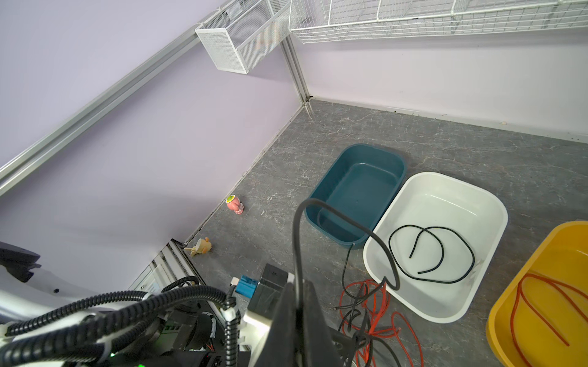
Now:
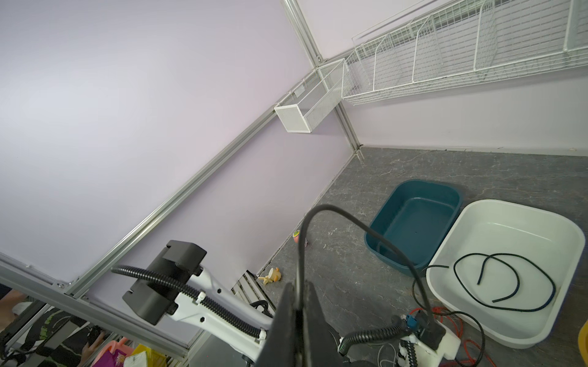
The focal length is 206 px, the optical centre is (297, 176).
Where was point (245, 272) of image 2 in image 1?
[170, 240]
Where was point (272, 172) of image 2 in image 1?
[198, 122]
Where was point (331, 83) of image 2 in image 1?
[277, 4]
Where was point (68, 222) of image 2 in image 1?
out of view
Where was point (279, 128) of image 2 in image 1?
[206, 61]
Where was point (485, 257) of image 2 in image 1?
[420, 230]
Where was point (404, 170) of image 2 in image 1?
[352, 130]
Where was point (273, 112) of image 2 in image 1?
[195, 36]
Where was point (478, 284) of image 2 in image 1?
[409, 257]
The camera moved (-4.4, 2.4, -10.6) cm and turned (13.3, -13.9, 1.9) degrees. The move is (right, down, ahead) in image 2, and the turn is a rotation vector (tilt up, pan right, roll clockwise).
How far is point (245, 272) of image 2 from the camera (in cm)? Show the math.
Same point in image 1: (170, 240)
Lens distortion: small, but non-square pixels can throw off triangulation
Depth ~ 79.2 cm
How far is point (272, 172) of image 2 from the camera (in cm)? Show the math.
Same point in image 1: (198, 122)
Lens distortion: small
Without the rotation = (198, 122) rotated by (-13.3, 13.9, -1.9) degrees = (255, 176)
Shift in x = 255 - 272 = -17 px
Pixels from centre = 255 - 297 = -42 px
Depth = (focal length * move right - pixels from centre * move ahead) / shift = (206 * (-4.4) - (-42) * (-10.6)) / (-17) = (-906.4 - 445.2) / (-17) = -1351.6 / (-17) = 79.5 cm
